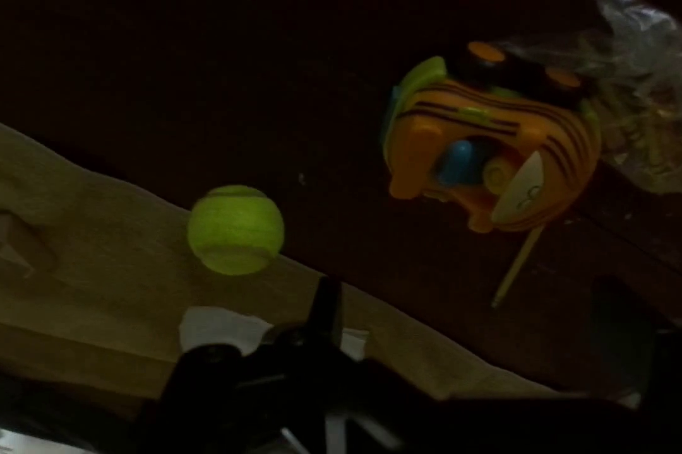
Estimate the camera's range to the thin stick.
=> 36.6 centimetres
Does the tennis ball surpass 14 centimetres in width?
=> No
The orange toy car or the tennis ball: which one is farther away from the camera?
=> The tennis ball
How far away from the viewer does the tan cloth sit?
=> 35.8 centimetres
